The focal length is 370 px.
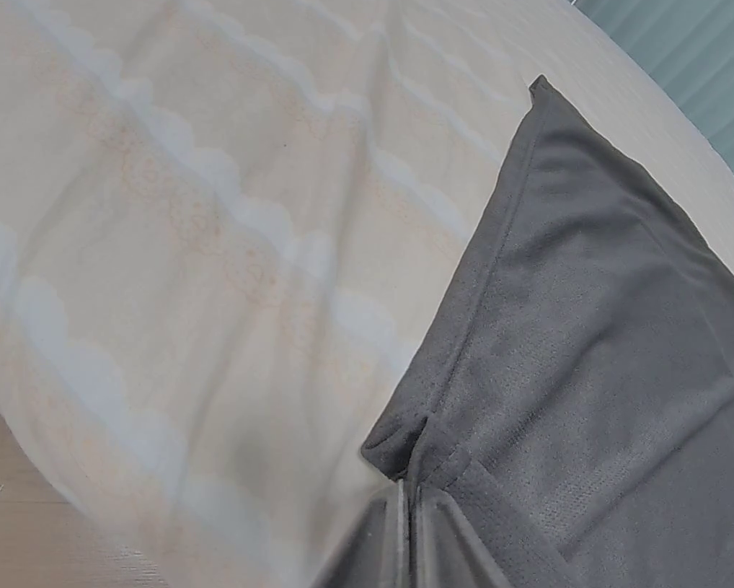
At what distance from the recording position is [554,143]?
0.796ft

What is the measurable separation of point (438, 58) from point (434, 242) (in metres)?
0.180

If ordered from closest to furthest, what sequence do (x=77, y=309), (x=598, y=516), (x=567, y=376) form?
(x=77, y=309), (x=598, y=516), (x=567, y=376)

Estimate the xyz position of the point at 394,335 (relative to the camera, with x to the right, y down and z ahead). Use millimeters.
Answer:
(10, 15, 133)

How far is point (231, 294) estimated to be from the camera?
117 millimetres

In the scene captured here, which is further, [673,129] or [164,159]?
[673,129]

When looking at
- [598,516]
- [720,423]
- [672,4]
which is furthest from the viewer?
[672,4]

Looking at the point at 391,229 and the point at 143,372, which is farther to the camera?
the point at 391,229

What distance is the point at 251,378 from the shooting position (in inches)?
4.27

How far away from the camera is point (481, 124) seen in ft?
0.747

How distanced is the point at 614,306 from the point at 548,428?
0.321 feet

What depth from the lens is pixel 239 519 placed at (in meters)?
0.094

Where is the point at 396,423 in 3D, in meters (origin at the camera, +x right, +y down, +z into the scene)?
(0.009, 0.041, 0.115)

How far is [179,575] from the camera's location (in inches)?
3.75

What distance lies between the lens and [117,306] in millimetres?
104

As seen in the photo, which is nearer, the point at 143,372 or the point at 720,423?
the point at 143,372

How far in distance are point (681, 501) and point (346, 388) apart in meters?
0.193

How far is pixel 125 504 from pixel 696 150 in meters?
1.058

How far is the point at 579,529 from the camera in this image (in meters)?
0.116

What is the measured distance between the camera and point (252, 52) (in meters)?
0.174

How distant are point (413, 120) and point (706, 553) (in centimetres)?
29.8

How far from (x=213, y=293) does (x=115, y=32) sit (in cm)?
15.4

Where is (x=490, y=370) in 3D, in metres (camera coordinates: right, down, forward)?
(0.046, 0.029, 0.135)
